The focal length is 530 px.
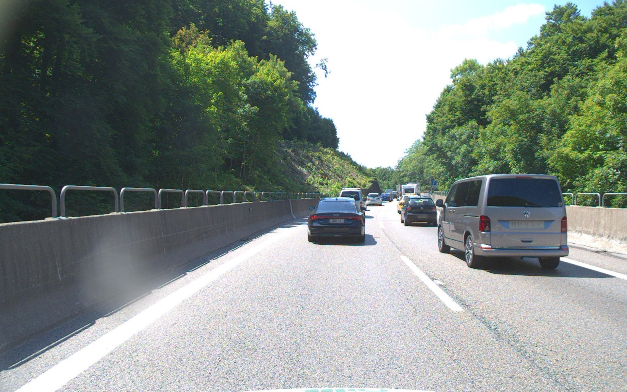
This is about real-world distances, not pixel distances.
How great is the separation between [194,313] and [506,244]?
6337 millimetres

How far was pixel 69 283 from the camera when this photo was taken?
21.1 feet

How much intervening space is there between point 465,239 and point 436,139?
7008 centimetres

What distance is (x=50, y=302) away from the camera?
594cm

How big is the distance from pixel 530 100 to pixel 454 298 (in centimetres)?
3936

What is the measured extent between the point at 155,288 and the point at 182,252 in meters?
2.99

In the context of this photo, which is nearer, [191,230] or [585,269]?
[585,269]

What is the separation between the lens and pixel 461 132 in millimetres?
69188

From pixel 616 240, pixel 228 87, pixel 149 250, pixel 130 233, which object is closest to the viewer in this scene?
pixel 130 233

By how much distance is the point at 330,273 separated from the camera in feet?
33.5

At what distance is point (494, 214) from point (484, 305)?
134 inches

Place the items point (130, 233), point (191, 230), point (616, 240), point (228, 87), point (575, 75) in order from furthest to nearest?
1. point (228, 87)
2. point (575, 75)
3. point (616, 240)
4. point (191, 230)
5. point (130, 233)

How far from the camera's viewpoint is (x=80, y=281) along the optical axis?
6.70m

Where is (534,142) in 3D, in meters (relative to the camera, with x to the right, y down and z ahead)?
(16.94, -3.76, 41.33)

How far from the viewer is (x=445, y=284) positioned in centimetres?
886

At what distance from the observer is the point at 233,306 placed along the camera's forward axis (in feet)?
22.9

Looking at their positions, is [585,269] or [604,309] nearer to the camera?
[604,309]

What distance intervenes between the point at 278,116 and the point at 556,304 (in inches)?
2857

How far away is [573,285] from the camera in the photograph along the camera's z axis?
880 centimetres

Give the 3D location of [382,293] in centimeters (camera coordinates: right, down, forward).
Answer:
(98, 148, 810)

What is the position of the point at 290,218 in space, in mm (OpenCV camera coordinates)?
(-1625, 1393, 30143)

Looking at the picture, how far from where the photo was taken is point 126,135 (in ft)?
121

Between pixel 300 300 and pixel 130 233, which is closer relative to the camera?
pixel 300 300
